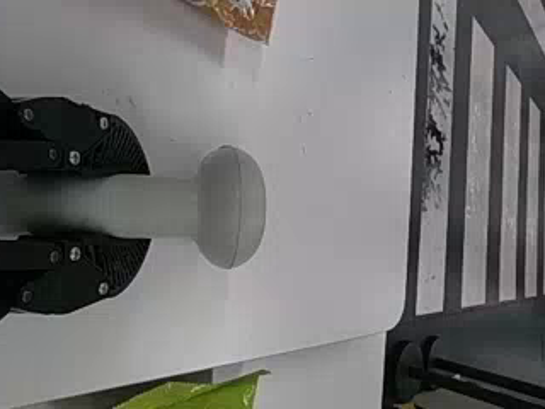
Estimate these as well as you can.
From this vantage point, how far off is the spot at [230, 62]? Roughly is fine.
around 0.3 m

In this image, which is closer: the spot at [489, 217] or the spot at [181, 302]?
the spot at [181, 302]

What's the difference between how far the spot at [433, 312] is and how far the spot at [174, 326] is from the camera? Roughly is fine.
around 2.1 m

So how far away from us is the spot at [498, 154] in this picture? Roughly is fine.
around 3.3 m

Less than 1.6 m from the camera: is that where the spot at [511, 307] is?
no

